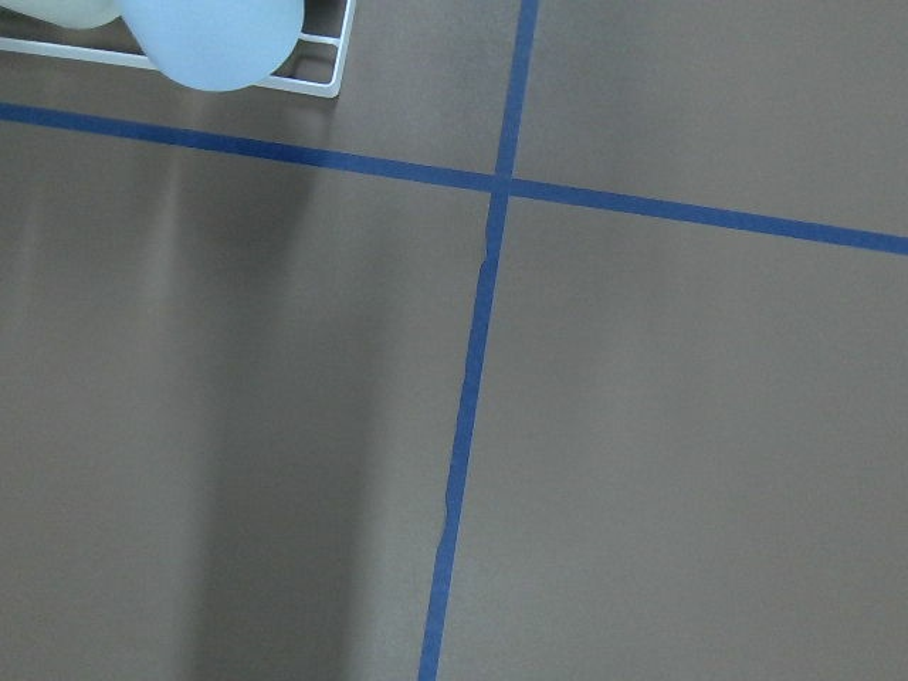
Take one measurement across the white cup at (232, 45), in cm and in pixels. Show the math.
Physical span ≈ 6.2 cm
Endpoints: (141, 45), (294, 45)
Apparent span = 294 - 141 = 153 px
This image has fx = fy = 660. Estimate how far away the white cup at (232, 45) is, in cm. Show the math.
Depth = focal length · physical span / apparent span = 660 · 6.2 / 153 = 26.7 cm
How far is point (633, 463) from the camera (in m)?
0.364
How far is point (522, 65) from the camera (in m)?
0.372
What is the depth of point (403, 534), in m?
0.362
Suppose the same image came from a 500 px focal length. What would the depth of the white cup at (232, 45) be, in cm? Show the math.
Depth = focal length · physical span / apparent span = 500 · 6.2 / 153 = 20.3 cm
